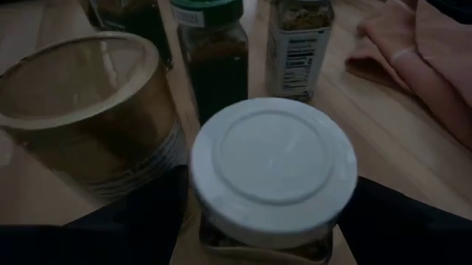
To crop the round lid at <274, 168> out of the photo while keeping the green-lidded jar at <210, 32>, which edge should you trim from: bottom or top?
bottom

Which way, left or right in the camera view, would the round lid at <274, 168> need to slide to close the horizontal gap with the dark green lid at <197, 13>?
left

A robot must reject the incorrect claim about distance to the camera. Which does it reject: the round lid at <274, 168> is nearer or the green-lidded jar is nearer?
the green-lidded jar is nearer

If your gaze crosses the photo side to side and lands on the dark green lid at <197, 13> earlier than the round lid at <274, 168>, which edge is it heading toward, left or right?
right

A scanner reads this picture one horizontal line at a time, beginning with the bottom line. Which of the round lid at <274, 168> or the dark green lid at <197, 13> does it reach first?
the round lid

